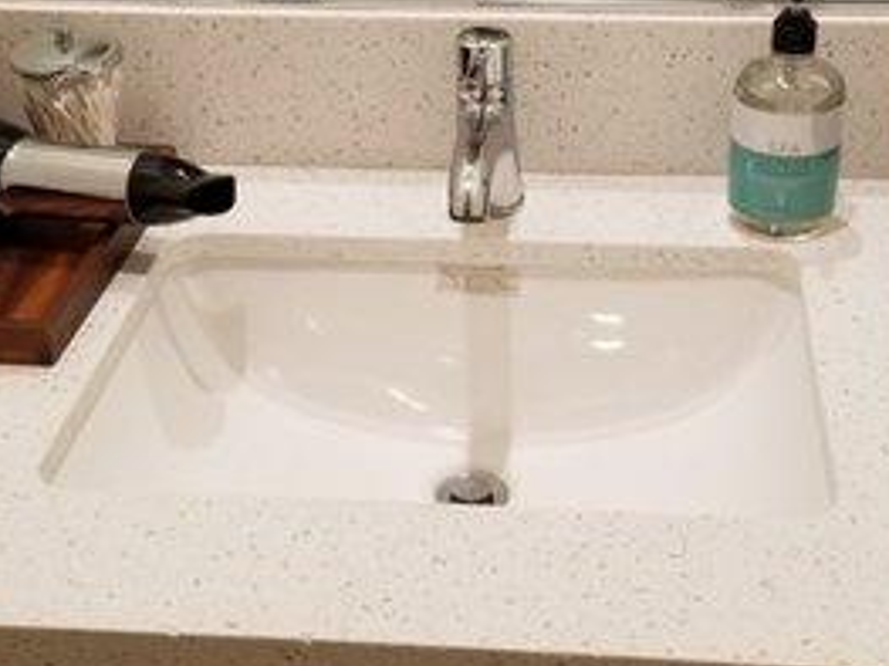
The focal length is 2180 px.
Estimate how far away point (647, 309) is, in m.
1.475
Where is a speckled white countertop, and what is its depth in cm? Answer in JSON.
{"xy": [525, 606], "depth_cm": 114.2}
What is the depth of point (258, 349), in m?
1.499
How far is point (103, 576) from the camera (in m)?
1.173
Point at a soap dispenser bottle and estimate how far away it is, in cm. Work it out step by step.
Pixel: (785, 136)
Opposite edges: (779, 238), (799, 8)
Apparent size = √((799 - 779)² + (238 - 8)²) = 231 px
True size ≈ 15.1 cm
Distance = focal length × true size / apparent size = 2180 × 15.1 / 231 = 142.5 cm
